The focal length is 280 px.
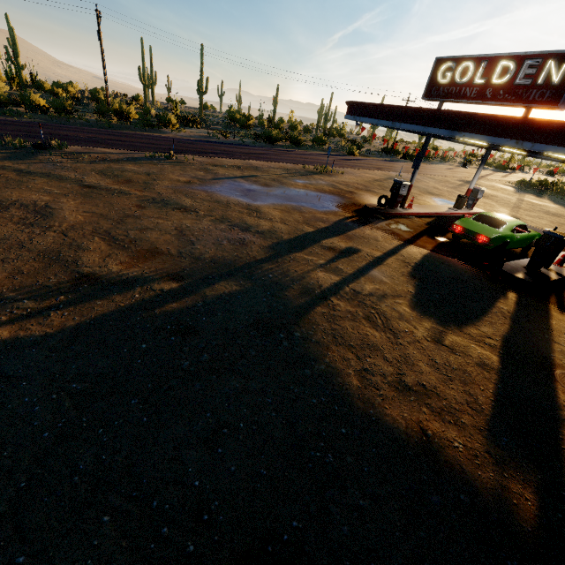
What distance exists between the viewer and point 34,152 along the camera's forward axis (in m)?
14.0

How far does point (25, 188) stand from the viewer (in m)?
10.2

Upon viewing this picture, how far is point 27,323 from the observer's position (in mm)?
5027

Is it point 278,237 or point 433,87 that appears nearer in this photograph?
point 278,237

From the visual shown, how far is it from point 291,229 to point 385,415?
305 inches

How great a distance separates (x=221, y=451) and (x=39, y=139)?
68.1 feet

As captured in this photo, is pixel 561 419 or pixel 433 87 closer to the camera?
pixel 561 419

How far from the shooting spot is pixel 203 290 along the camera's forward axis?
6.67 metres

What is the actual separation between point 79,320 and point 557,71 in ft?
49.9

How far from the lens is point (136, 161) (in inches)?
616

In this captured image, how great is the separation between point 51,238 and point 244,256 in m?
5.11

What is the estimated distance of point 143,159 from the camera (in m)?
16.4

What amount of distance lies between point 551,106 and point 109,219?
588 inches

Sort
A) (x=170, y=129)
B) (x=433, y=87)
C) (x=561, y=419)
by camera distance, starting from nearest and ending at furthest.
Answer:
(x=561, y=419)
(x=433, y=87)
(x=170, y=129)

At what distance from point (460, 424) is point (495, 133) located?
30.4ft

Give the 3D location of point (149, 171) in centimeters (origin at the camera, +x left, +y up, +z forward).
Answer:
(685, 571, 1457)

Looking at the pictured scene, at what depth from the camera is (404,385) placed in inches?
201

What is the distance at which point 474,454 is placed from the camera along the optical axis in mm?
4113

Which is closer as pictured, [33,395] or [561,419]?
[33,395]

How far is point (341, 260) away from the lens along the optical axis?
9.19 metres

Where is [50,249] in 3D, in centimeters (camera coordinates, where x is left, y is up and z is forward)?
(584, 83, 712)

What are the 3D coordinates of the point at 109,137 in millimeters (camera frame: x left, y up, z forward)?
(12429, 10458, 20344)

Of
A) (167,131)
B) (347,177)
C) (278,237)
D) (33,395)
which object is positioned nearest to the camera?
(33,395)
